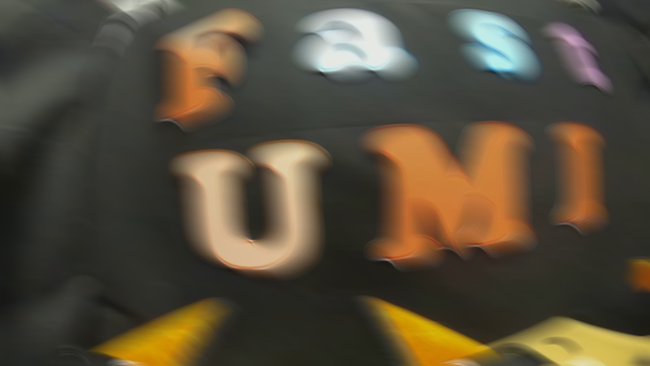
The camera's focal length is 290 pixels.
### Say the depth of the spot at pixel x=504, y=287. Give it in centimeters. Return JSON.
{"value_cm": 50.7}

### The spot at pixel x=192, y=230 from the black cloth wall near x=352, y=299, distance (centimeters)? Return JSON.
{"value_cm": 42.7}

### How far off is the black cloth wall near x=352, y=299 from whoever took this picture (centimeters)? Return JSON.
{"value_cm": 59.5}

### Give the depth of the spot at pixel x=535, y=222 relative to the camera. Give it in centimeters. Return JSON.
{"value_cm": 49.4}

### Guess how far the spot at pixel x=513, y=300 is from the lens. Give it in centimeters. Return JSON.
{"value_cm": 50.2}

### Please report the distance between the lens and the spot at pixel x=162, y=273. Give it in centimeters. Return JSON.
{"value_cm": 60.3}

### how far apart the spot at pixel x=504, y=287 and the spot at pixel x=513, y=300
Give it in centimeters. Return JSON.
{"value_cm": 6.0}

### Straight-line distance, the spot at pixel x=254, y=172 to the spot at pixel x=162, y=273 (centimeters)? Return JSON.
{"value_cm": 39.1}

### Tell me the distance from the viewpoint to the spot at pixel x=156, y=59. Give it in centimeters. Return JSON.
{"value_cm": 68.2}

